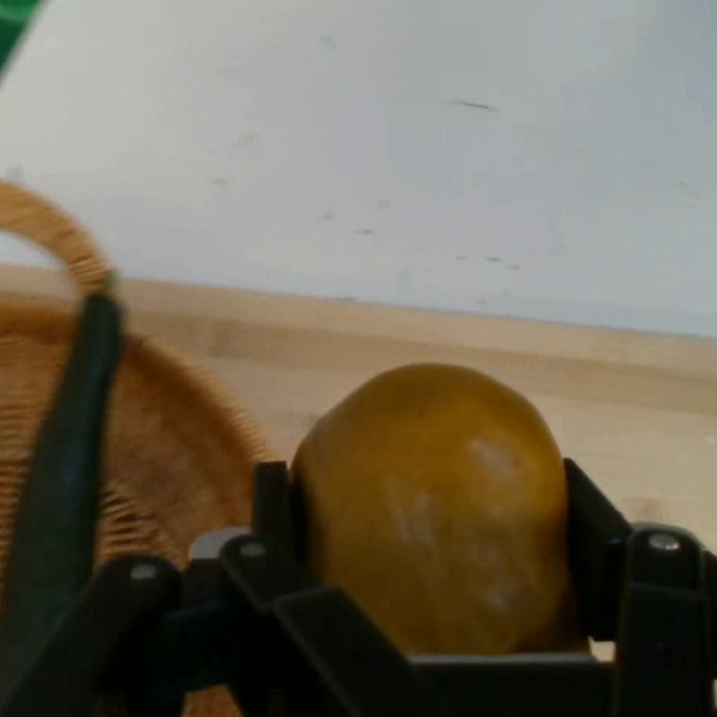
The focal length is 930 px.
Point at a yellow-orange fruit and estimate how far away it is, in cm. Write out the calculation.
Pixel: (434, 509)
Opposite edges: (308, 515), (566, 504)
Span in pixels = √((566 - 308)² + (515 - 504)²) = 258 px
Physical span ≈ 4.4 cm
Distance from the camera = focal length × physical span / span in pixels = 930 × 4.4 / 258 = 15.9 cm
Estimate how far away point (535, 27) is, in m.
0.642
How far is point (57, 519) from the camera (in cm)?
34.1
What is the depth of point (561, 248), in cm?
53.9
